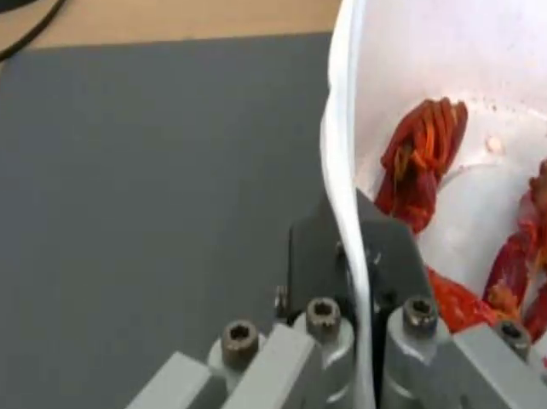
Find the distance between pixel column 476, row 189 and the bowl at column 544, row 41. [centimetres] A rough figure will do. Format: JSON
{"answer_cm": 6}
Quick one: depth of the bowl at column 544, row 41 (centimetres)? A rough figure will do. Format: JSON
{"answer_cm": 20}
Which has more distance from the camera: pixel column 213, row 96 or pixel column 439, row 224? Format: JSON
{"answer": "pixel column 213, row 96"}
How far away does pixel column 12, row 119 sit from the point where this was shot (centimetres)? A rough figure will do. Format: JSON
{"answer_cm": 31}
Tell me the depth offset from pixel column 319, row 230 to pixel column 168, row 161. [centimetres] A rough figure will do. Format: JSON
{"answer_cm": 15}
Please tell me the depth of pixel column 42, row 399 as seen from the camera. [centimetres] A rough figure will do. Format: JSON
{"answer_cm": 19}
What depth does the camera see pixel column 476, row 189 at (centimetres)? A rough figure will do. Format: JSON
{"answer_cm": 21}
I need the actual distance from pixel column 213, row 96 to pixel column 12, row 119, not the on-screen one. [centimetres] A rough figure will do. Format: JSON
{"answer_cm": 14}
